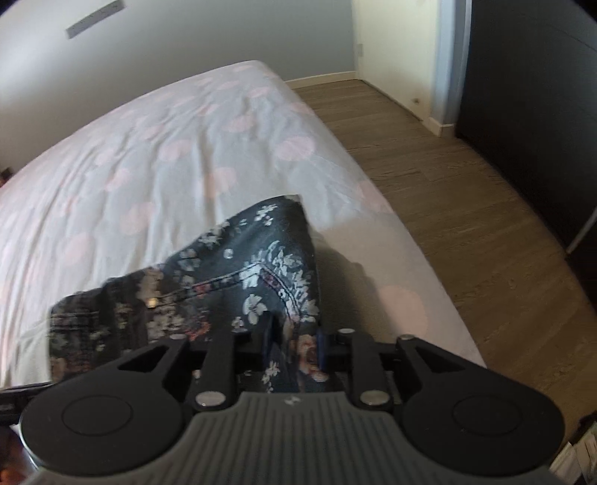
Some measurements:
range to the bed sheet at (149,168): 476 millimetres
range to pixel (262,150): 448 millimetres
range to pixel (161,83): 1400 millimetres
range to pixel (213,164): 441 millimetres
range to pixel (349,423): 49 millimetres
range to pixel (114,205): 423 millimetres
